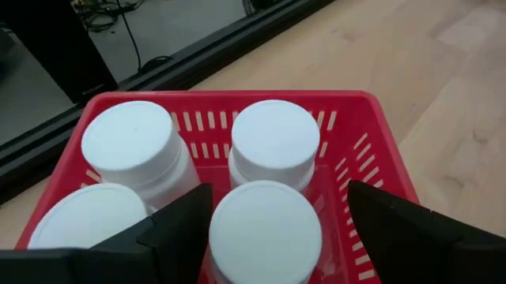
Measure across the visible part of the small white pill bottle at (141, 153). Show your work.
Actual span ≈ 3.3 cm
Opposite edges: (102, 177), (177, 132)
Span in the image = √((177 − 102)² + (177 − 132)²) = 87 px
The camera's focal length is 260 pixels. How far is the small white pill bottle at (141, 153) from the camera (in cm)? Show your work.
Depth = focal length × actual span / span in the image = 260 × 3.3 / 87 = 9.9 cm
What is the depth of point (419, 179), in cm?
17.7
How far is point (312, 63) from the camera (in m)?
0.253
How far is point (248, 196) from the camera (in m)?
0.069
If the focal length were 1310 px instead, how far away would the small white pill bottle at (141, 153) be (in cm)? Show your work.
Depth = focal length × actual span / span in the image = 1310 × 3.3 / 87 = 49.7 cm
